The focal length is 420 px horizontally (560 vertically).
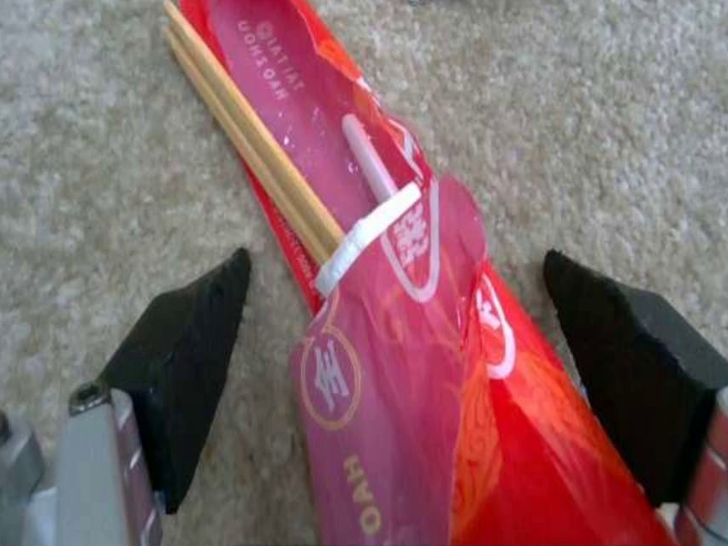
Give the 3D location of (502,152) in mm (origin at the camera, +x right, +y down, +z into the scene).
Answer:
(45, -30, 135)

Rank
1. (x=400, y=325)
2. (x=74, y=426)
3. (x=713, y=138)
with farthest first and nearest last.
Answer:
(x=713, y=138) > (x=400, y=325) > (x=74, y=426)

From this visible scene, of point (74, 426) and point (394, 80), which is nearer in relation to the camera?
point (74, 426)

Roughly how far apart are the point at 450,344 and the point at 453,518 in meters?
0.03

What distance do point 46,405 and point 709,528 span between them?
0.15 metres

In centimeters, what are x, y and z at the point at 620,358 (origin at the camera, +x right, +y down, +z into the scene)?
(6.0, 1.5, 9.6)

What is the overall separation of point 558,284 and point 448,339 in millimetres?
45

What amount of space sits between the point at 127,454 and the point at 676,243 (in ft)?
0.49

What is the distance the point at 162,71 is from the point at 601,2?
161mm

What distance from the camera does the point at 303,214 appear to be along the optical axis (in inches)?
4.66

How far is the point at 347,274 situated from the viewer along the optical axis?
10.3 cm

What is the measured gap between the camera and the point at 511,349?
9.2 cm

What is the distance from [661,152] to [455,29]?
76mm

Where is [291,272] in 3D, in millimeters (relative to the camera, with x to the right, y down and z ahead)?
(-22, 0, 125)

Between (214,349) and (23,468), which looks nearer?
(23,468)

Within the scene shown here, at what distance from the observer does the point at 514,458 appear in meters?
0.09

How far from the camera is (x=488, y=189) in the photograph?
131 millimetres

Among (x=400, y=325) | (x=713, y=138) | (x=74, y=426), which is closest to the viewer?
(x=74, y=426)

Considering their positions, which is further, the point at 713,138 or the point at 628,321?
the point at 713,138

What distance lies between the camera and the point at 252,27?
0.14 metres

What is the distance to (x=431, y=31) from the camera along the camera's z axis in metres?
0.15

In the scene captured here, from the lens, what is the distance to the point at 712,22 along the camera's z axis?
0.512ft

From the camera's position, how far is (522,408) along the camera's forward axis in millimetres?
87
